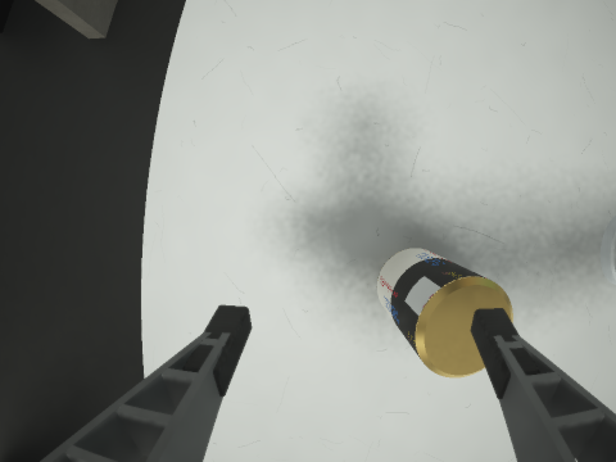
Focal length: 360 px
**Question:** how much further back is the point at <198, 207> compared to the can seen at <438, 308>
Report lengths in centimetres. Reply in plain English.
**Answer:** About 11.4 cm.

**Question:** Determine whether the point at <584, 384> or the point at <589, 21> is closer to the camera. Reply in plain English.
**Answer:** Pretty sure it's the point at <589, 21>.

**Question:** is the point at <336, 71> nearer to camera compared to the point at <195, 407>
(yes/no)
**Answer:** No.

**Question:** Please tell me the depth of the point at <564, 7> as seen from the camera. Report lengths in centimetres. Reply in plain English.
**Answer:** 28.3 cm, roughly.

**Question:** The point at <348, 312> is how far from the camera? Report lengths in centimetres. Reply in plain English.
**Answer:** Approximately 31.5 cm.

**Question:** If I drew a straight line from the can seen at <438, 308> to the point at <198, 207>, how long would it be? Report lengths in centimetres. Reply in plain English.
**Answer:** About 21.2 cm apart.

